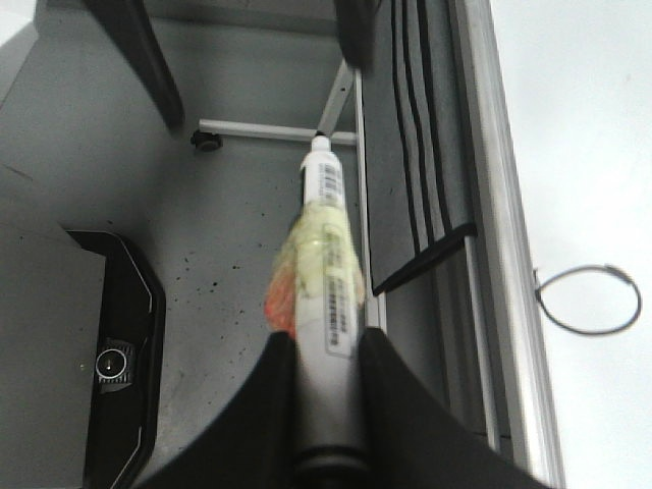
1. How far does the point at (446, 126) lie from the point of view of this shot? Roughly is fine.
48 cm.
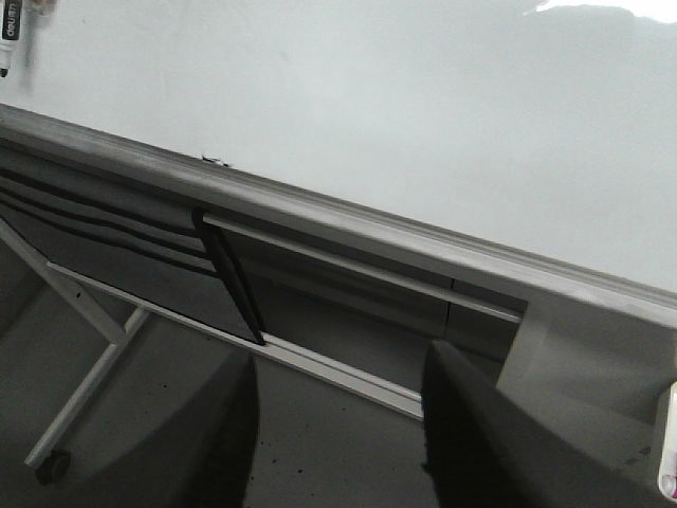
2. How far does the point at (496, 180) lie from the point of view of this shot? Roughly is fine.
28 cm.
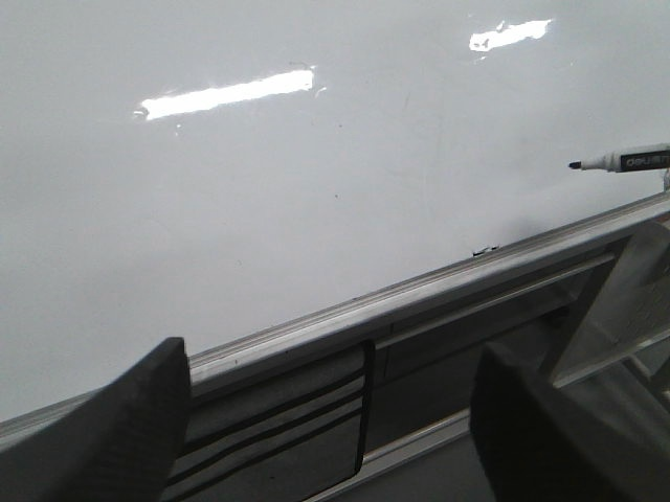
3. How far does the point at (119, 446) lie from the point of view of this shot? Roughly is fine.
8 cm.
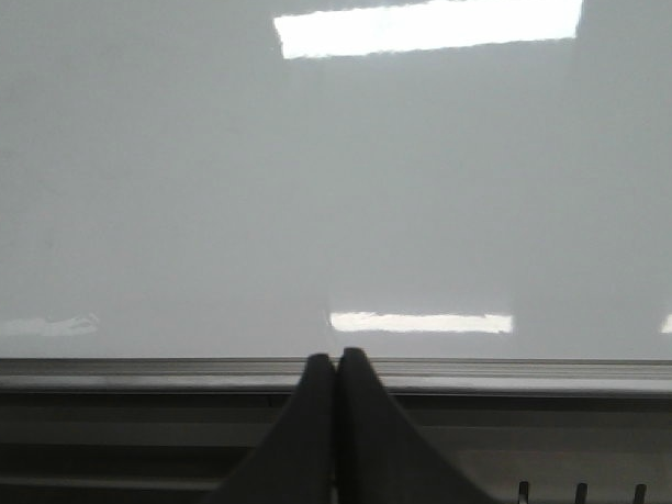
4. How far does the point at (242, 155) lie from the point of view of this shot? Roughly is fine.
36 cm.
